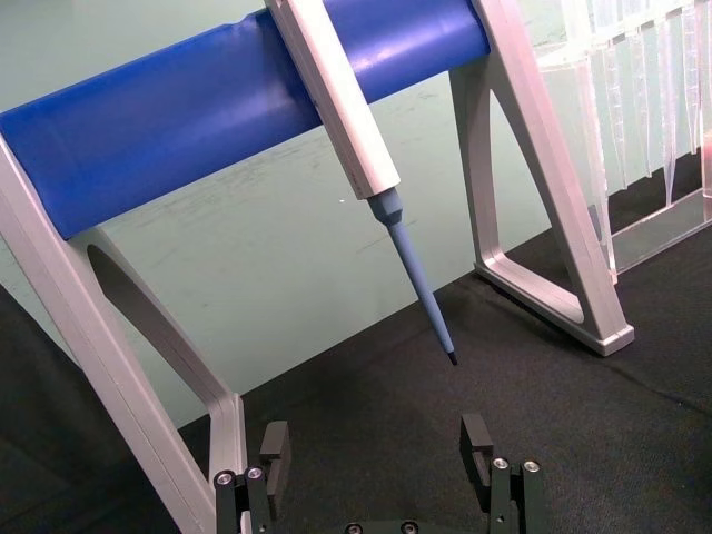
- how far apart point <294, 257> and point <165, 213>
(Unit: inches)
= 7.8
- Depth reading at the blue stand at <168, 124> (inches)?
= 9.3
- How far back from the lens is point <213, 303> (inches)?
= 26.4
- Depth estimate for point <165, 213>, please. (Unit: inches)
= 24.3
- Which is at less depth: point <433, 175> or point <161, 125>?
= point <161, 125>
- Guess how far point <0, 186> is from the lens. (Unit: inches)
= 8.7
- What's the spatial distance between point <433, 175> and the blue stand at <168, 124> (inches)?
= 21.7
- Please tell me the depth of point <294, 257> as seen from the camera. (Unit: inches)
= 27.2
